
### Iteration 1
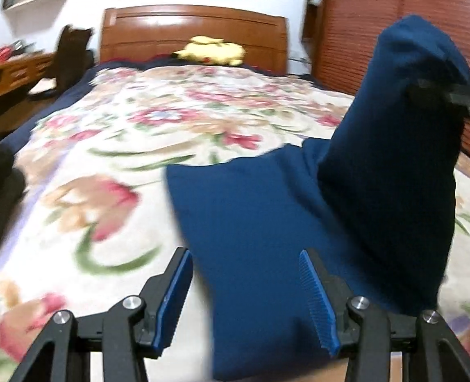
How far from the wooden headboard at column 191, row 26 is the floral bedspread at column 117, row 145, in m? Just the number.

1.54


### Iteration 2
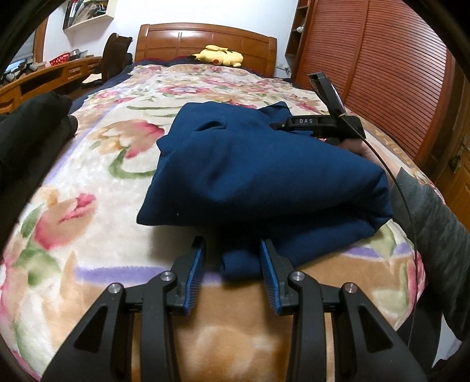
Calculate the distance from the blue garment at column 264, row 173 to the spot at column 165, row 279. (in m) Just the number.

0.07

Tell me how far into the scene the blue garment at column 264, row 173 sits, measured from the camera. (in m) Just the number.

0.10

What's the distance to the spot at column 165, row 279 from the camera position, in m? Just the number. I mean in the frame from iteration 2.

0.07

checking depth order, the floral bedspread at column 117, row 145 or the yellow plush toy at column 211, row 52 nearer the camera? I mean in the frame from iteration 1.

floral bedspread

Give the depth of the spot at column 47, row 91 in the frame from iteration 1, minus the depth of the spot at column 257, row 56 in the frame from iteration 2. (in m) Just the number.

-0.43

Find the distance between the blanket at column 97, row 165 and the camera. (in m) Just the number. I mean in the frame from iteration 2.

0.19

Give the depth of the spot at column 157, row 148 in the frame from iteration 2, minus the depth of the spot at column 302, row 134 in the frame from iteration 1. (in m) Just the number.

-0.38

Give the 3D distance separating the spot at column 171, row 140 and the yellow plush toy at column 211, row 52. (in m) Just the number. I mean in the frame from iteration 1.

1.26

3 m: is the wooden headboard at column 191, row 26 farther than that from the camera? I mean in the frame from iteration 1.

Nope

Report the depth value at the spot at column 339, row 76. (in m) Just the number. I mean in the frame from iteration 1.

1.41

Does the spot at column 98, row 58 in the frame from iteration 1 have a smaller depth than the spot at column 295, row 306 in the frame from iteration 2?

Nope

